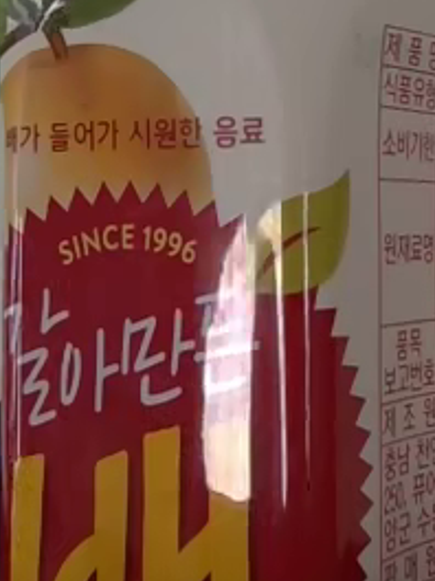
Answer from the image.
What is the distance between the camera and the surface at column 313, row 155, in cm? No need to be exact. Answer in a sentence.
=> Relative to the camera, the surface at column 313, row 155 sits at a depth of 9 centimeters.
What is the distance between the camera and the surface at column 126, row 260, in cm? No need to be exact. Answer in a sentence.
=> Relative to the camera, the surface at column 126, row 260 sits at a depth of 9 centimeters.
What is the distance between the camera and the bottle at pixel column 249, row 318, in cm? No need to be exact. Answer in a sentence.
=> Relative to the camera, the bottle at pixel column 249, row 318 sits at a depth of 9 centimeters.
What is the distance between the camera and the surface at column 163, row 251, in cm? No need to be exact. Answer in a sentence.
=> Relative to the camera, the surface at column 163, row 251 sits at a depth of 9 centimeters.
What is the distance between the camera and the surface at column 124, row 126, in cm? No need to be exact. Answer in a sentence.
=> Relative to the camera, the surface at column 124, row 126 sits at a depth of 9 centimeters.
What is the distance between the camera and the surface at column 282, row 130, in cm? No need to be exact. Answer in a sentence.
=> Relative to the camera, the surface at column 282, row 130 sits at a depth of 9 centimeters.
